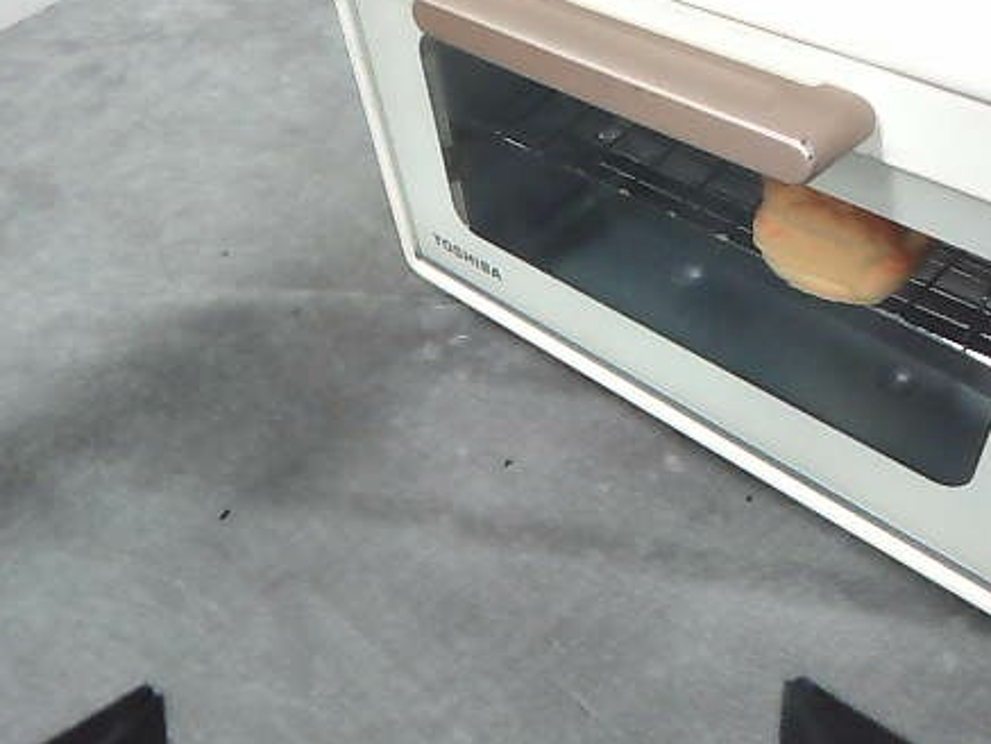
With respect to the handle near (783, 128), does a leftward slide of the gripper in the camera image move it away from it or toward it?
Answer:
Away from it.
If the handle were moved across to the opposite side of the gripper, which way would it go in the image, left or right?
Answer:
Left.
